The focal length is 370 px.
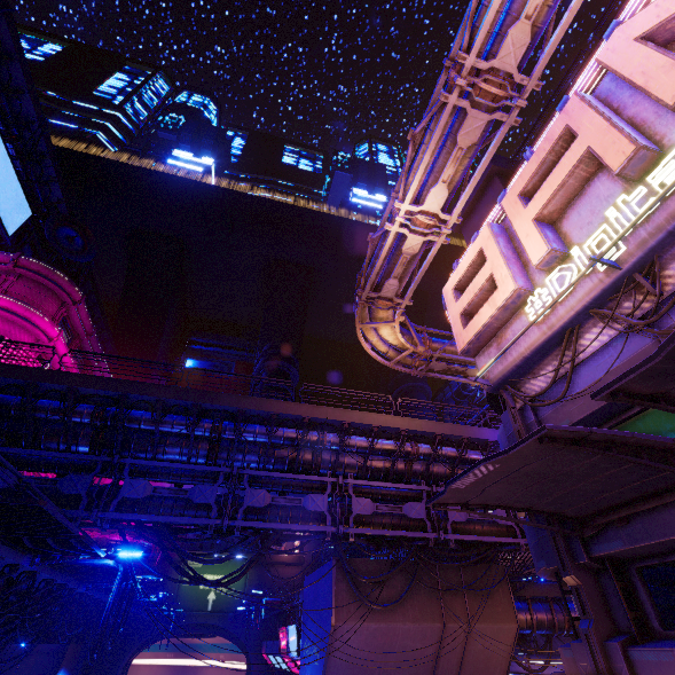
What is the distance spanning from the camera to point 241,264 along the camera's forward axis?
72.7 meters

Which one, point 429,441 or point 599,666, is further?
point 429,441

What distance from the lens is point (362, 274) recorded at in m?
18.4

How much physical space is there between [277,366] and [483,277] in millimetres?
50657

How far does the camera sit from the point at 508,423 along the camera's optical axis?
12.0 meters

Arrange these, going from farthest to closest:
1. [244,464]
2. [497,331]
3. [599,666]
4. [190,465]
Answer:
[244,464] > [190,465] > [497,331] > [599,666]

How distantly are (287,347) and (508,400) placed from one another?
181ft

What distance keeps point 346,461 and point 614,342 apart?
13.2m

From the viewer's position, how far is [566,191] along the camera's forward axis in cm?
965

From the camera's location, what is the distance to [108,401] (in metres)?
16.6

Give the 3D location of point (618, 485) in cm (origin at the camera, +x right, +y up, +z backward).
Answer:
(571, -300, -736)

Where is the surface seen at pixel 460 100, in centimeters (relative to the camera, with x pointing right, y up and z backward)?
(399, 772, -1187)

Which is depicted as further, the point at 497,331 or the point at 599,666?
the point at 497,331

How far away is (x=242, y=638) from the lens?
4044 centimetres

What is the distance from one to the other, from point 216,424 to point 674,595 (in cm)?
1594

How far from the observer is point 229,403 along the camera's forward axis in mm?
16837

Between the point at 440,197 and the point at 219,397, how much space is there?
1284 cm

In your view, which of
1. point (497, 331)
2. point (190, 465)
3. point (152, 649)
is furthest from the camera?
point (152, 649)

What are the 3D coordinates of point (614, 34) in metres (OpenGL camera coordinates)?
(6.59, 7.19, -8.61)

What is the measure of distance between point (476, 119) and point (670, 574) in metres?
13.5

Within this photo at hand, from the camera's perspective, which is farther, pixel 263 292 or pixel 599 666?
pixel 263 292

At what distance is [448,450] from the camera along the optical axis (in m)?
19.6

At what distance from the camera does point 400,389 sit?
215 ft
